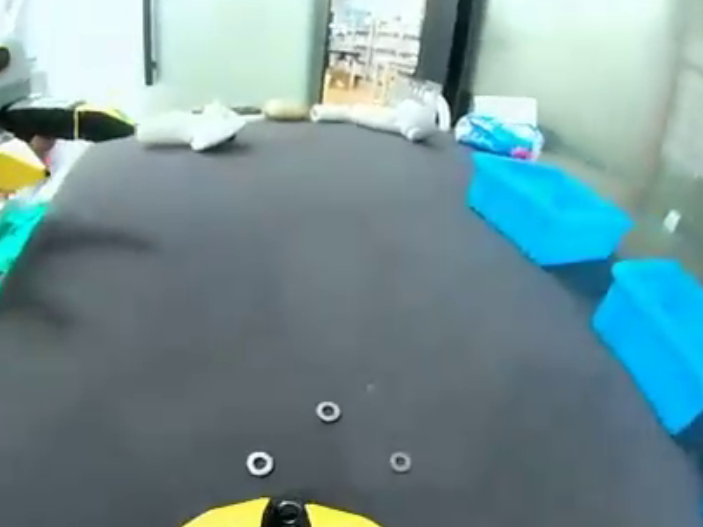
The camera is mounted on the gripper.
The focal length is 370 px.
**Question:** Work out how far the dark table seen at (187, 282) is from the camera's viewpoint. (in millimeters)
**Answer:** 198

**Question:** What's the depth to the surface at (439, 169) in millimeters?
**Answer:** 432

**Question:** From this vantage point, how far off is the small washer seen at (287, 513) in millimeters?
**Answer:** 101

